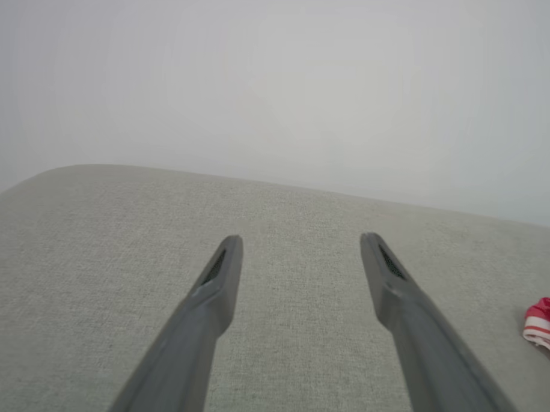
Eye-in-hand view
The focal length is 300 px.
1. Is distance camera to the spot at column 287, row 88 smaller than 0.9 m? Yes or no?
yes
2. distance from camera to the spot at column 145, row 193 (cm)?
The depth is 38 cm.
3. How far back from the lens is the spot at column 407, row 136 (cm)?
Close to 55 cm.
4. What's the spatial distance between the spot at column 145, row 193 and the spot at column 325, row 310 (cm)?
Best guess: 26 cm.
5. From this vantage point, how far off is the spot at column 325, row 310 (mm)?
It's roughly 240 mm from the lens.
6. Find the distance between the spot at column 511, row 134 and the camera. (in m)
Somewhere near 0.54 m.
